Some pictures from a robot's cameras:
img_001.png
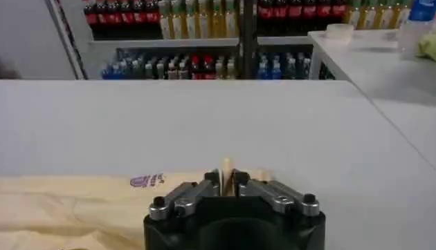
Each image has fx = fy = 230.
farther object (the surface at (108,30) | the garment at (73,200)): surface at (108,30)
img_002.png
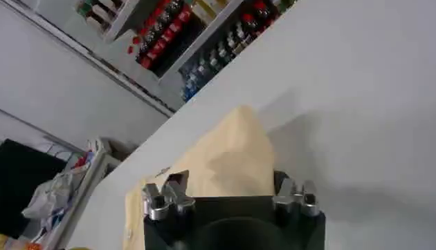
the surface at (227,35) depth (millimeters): 1337
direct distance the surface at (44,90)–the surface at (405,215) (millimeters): 2844
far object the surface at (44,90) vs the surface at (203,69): surface at (44,90)
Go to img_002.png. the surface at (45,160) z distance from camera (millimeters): 1328
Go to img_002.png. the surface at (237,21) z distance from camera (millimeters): 1305
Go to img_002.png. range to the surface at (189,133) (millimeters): 431
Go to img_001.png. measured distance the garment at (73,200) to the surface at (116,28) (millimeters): 1298
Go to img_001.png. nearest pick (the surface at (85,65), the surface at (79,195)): surface at (79,195)
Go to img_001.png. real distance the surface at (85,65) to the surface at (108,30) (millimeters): 251
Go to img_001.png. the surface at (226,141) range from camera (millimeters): 374
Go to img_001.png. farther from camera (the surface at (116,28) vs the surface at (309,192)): surface at (116,28)
